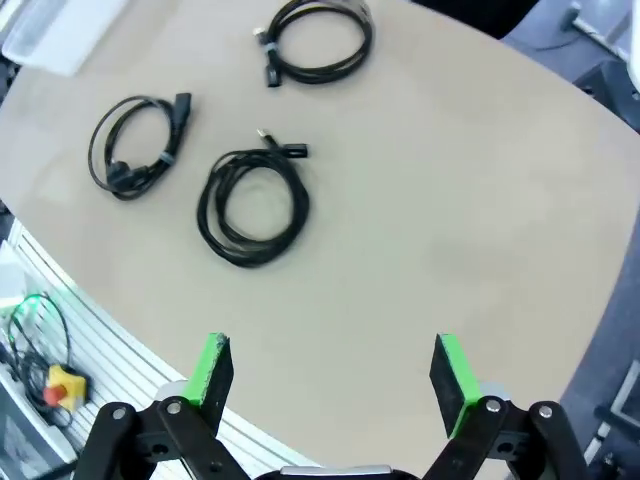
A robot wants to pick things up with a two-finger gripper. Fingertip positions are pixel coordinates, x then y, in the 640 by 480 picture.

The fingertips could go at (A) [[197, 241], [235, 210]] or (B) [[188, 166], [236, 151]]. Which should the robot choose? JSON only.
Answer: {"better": "A", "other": "finger_hits_object"}

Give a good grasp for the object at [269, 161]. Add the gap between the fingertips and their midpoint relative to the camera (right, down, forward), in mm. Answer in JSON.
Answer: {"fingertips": [[191, 207], [240, 196]], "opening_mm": 69, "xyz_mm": [-132, -56, 433]}

